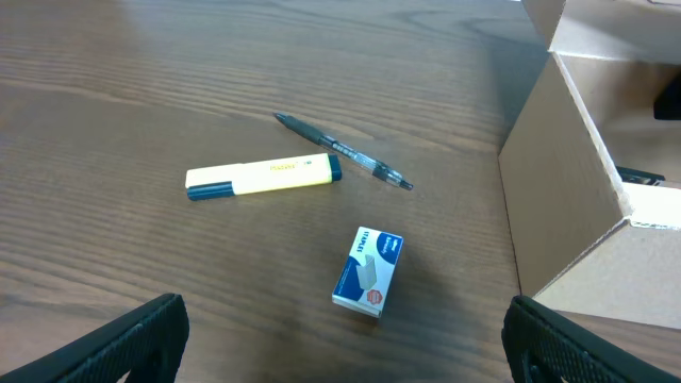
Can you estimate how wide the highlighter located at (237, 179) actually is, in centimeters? Looks like 2.2 cm.
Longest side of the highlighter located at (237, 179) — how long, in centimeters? It measures roughly 11.6 cm.
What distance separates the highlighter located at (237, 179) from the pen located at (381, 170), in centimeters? Around 11.2 cm, point to point.
